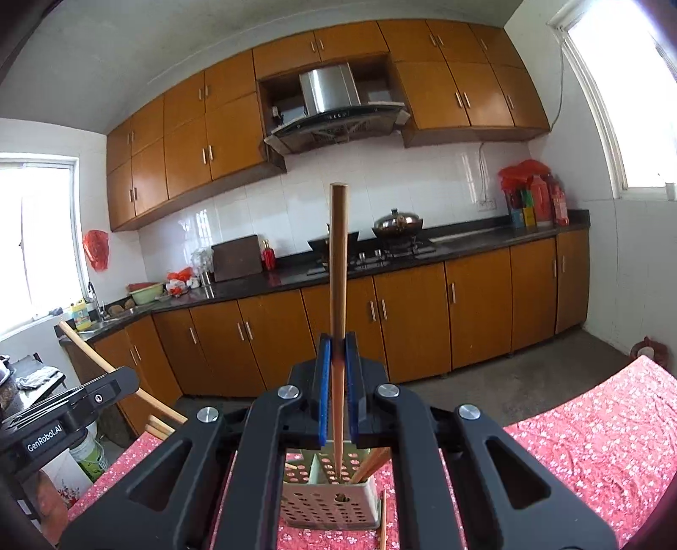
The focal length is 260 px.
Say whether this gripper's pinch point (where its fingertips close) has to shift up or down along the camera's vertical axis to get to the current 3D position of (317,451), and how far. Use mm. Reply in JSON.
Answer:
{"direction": "down", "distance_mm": 170}

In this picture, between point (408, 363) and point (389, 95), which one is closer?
point (408, 363)

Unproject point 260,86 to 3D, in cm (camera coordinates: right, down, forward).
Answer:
(-52.4, -128.3, 138.2)

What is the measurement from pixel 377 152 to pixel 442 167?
0.496m

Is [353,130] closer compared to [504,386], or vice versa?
[504,386]

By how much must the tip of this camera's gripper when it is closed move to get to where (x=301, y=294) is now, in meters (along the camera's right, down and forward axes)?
(-0.191, 0.064, 1.242)

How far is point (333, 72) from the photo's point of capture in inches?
53.29

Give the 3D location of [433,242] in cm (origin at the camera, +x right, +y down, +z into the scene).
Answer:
(62.6, -21.4, 163.5)

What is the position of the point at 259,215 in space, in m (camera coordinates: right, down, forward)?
(-0.601, -0.451, 1.900)

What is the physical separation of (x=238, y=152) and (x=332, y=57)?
90.2 centimetres

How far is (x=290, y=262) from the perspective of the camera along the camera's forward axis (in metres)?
1.906

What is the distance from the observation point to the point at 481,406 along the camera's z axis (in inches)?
42.77

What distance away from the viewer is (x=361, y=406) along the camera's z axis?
0.073 metres

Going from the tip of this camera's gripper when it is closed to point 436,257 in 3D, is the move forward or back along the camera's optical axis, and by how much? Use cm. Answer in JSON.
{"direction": "forward", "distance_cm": 114.5}

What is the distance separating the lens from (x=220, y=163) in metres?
1.474

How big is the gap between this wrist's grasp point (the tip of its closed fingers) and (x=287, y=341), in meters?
1.377

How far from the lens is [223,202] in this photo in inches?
75.06

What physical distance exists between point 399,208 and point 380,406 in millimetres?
1850

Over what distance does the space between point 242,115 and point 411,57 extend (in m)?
1.185

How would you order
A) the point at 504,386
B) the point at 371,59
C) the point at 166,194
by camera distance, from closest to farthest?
the point at 504,386 → the point at 371,59 → the point at 166,194

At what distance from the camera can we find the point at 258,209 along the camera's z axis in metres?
1.891

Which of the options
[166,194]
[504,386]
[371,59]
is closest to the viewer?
[504,386]

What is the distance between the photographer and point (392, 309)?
1.348 meters

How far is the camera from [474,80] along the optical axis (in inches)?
47.78

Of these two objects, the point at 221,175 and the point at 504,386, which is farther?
the point at 221,175

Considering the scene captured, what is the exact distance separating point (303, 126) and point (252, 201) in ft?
2.555

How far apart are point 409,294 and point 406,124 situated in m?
1.124
